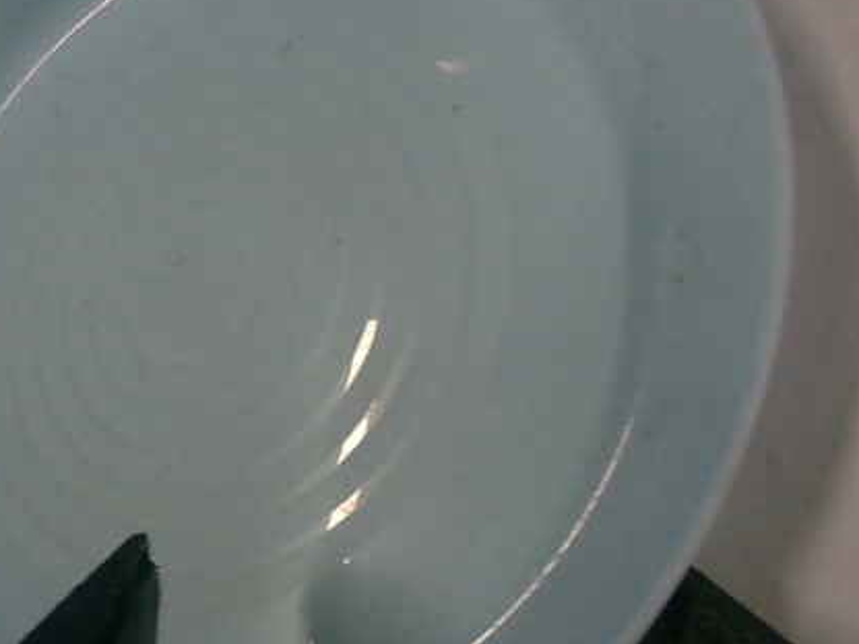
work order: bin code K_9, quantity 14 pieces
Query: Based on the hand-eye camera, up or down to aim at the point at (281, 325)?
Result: up
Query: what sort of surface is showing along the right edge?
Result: a plain, pale pinkish surface
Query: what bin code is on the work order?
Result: the bin code on the work order is K_9.
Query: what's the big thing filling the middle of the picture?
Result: it's a glossy, pale blue-grey round dish, like a plate or shallow bowl.
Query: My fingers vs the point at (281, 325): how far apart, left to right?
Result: left by 0.6 inches
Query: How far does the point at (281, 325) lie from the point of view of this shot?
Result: 5.3 inches
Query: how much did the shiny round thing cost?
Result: can't tell from the photo
